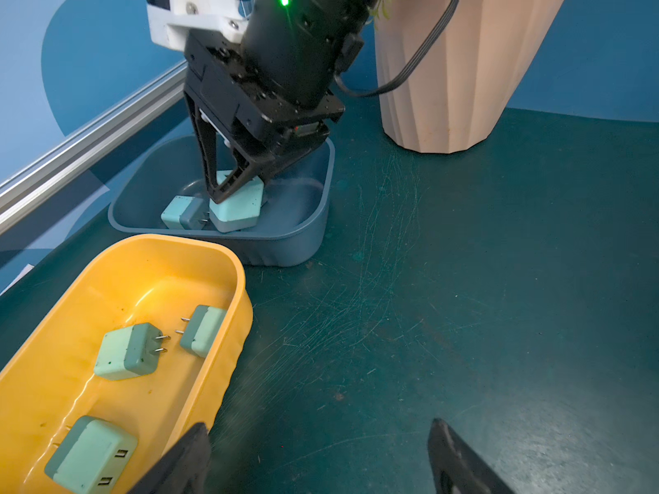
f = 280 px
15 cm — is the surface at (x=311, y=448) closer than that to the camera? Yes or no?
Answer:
No.
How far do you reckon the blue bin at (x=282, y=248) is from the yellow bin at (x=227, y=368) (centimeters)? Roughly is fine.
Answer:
11
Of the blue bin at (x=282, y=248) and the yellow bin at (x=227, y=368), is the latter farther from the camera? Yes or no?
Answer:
No.
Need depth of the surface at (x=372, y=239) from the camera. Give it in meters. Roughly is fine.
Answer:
0.31
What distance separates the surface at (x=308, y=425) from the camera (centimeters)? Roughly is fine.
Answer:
21
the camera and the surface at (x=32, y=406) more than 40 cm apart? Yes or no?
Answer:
No.
